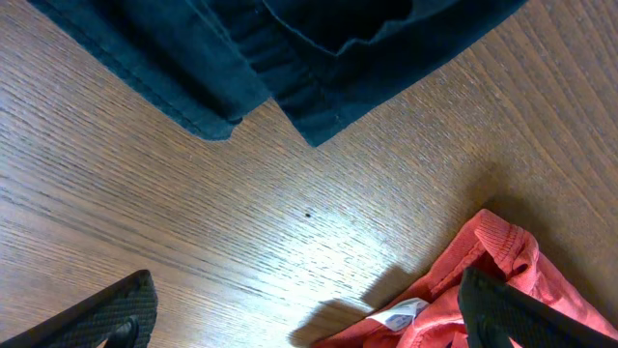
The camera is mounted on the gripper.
What is the vector from the point where the gripper's fingertips close together to the small white label? Camera axes: x right, y down, z forward. Unit: cm.

(5.7, 6.0, 10.8)

